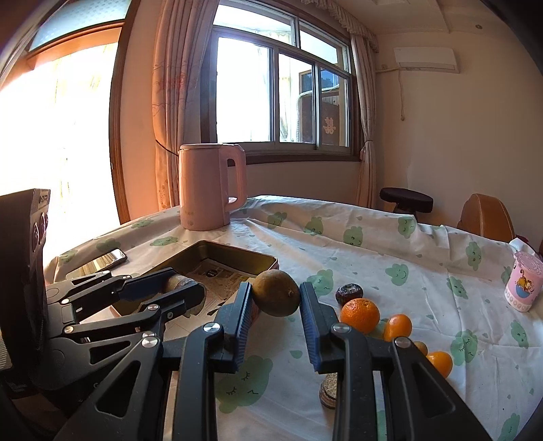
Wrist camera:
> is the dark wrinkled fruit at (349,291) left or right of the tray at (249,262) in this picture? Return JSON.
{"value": "right"}
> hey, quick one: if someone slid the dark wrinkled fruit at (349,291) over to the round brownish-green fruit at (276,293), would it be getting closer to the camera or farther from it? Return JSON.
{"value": "closer"}
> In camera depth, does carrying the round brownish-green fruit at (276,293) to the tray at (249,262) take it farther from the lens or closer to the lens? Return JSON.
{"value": "farther"}
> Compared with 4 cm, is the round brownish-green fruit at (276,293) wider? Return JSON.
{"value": false}
